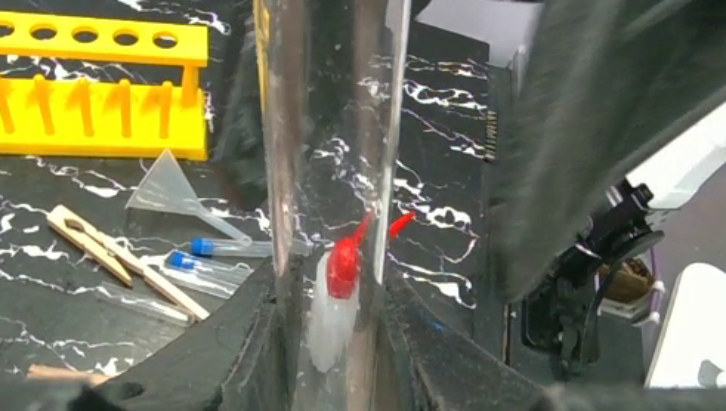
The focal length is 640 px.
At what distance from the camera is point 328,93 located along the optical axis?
7.6 cm

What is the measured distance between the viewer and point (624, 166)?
0.10 meters

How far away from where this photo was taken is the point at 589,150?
9.0 cm

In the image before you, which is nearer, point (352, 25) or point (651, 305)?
point (352, 25)

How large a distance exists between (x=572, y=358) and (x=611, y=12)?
1.728ft

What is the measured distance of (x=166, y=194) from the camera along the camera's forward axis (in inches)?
21.14

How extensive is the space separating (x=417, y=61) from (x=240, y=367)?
67.9cm

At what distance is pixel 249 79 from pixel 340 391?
5.7 centimetres

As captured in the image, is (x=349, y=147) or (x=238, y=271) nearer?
(x=349, y=147)

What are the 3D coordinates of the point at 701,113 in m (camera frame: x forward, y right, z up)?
(0.107, 0.056, 0.015)

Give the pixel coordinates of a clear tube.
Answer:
(323, 53)

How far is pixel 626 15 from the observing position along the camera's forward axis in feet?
0.28

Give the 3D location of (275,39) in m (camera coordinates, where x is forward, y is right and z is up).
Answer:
(0.074, -0.010, 0.020)

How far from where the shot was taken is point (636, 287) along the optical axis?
0.61m

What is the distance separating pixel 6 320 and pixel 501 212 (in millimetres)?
480

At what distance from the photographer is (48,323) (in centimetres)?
46.7

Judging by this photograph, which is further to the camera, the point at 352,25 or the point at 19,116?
the point at 19,116

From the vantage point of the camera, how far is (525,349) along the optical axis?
56.4 centimetres
